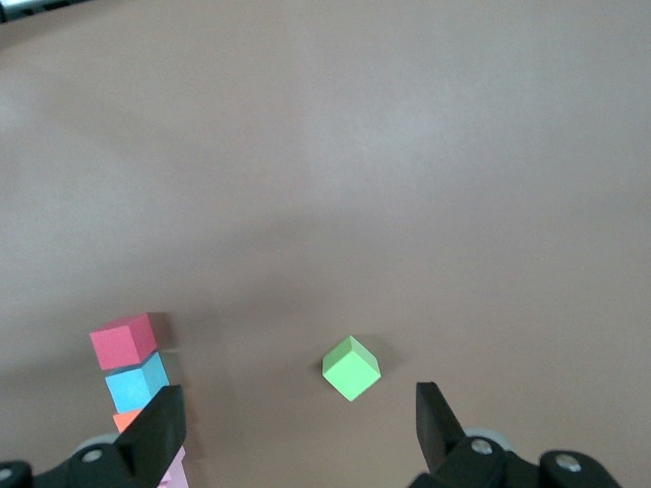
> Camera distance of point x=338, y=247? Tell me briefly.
Approximately 598 millimeters.
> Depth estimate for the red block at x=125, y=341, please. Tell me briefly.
Roughly 564 millimeters.
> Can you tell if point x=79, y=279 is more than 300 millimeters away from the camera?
yes
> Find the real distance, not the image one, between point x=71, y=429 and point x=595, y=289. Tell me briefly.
It comes to 882 millimeters.
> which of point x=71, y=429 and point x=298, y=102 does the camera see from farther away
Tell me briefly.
Probably point x=71, y=429.
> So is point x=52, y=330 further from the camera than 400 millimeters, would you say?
yes
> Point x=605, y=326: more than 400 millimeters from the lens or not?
yes
